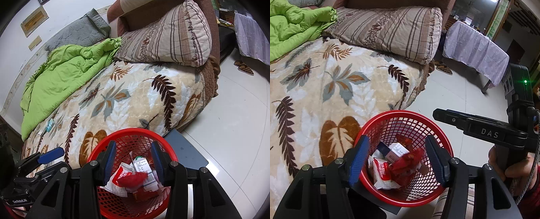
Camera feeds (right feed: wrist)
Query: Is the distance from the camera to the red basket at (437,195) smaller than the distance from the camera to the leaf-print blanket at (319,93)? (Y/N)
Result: Y
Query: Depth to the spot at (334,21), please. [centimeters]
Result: Around 44.1 cm.
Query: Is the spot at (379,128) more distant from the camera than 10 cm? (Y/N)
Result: Y
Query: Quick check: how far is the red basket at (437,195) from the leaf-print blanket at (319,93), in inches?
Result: Looks like 13.2 in.
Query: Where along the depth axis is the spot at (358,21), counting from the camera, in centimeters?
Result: The camera is 45.9 cm from the spot at (358,21).
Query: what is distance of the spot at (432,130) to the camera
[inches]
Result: 11.3 in.
